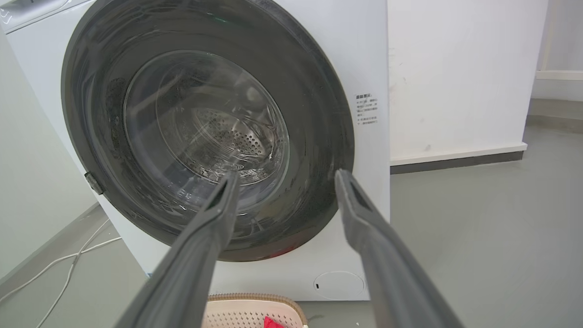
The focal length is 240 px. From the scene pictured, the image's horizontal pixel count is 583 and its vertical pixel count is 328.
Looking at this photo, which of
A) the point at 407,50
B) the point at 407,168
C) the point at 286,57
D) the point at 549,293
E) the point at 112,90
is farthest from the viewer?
the point at 407,168

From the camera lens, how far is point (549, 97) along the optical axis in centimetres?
125.1

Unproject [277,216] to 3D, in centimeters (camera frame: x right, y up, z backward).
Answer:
(-2.8, -9.7, -45.1)

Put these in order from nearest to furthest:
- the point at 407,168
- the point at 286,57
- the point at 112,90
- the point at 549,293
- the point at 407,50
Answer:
the point at 286,57
the point at 112,90
the point at 549,293
the point at 407,50
the point at 407,168

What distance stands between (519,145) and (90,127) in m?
1.41

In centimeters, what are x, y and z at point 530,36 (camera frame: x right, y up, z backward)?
(81.0, 43.0, -79.8)

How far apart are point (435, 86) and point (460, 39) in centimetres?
16.4

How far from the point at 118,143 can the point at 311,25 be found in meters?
0.40

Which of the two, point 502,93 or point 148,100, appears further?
point 502,93

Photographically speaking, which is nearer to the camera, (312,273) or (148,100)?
(148,100)

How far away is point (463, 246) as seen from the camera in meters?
0.71

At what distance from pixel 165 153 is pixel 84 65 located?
196 mm

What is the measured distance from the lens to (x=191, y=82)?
401mm

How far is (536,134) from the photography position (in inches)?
44.42

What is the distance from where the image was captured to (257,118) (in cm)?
43.9

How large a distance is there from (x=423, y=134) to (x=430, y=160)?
0.13 metres

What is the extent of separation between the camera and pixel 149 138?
464 millimetres

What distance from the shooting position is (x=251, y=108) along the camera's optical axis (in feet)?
1.41

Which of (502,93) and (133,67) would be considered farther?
(502,93)

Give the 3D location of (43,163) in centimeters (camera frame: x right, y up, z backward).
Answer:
(-110.0, 0.2, -100.3)

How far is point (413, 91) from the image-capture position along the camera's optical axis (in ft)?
3.06

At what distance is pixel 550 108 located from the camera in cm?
121.9

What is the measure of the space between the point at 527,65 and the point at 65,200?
79.22 inches
